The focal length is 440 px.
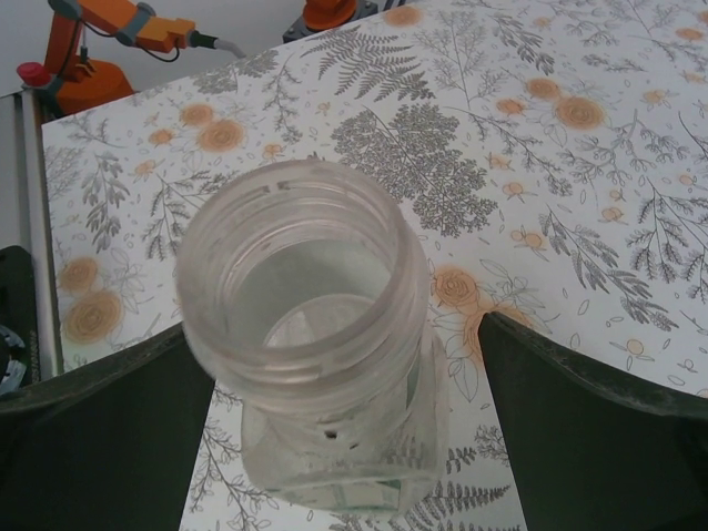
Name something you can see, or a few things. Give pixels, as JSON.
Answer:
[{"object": "colourless bottle", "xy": [315, 333]}]

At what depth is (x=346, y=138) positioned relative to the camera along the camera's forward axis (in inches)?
14.50

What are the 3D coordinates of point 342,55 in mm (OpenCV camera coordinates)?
(-12, -208, 431)

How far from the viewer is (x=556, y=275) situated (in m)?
0.284

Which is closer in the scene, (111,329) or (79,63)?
(111,329)

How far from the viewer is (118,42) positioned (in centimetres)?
44.4

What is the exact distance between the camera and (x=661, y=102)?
36.2cm

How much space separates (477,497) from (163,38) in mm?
507

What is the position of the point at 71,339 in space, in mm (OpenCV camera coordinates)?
(-186, 49, 287)

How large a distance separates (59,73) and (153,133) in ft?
0.501

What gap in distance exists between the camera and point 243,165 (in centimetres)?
36.0

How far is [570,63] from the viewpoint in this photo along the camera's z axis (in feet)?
1.307

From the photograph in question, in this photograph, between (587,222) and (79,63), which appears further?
(79,63)

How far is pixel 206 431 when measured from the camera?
0.249 meters

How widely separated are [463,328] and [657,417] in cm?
20.8

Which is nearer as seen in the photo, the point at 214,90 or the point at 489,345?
the point at 489,345

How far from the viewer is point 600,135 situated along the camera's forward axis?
347 millimetres

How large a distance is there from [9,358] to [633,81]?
0.516 m
